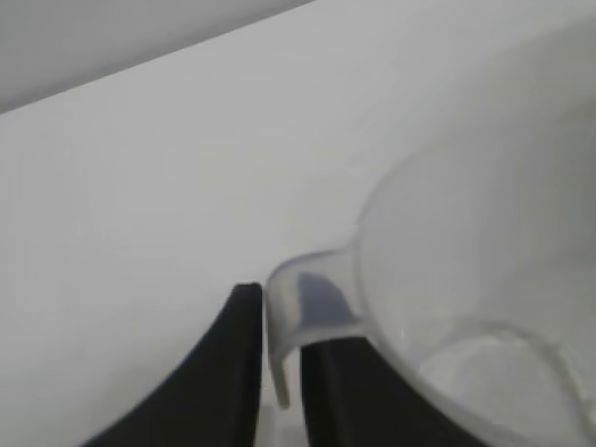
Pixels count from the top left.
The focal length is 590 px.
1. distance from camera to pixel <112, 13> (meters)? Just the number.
0.366
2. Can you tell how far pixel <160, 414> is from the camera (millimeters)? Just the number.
75
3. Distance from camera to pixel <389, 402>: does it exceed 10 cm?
No
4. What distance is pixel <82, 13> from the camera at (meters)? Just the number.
0.357
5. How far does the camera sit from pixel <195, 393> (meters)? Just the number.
0.081
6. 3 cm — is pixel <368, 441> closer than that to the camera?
No
